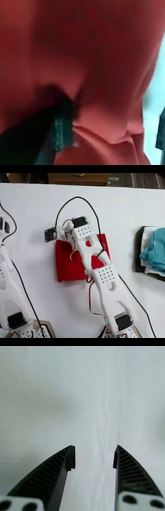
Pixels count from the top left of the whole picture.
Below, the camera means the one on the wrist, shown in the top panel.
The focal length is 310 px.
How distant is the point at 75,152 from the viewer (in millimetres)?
135

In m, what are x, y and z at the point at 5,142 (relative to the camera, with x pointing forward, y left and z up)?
(0.106, 0.026, -0.020)

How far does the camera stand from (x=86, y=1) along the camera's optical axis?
119mm

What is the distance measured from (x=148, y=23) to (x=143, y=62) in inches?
0.61

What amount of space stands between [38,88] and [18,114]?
15mm

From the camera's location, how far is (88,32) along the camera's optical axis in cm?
12.5

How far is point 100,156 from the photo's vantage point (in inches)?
5.26

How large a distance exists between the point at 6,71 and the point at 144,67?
58mm

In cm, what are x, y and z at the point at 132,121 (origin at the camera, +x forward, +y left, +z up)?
(13.5, -2.1, -1.7)

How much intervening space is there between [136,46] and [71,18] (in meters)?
0.03

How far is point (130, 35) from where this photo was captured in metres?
0.12

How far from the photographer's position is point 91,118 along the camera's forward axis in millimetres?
135

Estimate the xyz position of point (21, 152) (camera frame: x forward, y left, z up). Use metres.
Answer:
(0.102, 0.020, -0.022)

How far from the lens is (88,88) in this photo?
13.3 centimetres

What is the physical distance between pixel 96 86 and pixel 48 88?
0.068 feet

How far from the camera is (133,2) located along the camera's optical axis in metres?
0.12

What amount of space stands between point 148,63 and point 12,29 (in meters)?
0.06

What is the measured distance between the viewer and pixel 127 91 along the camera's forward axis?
0.422 ft
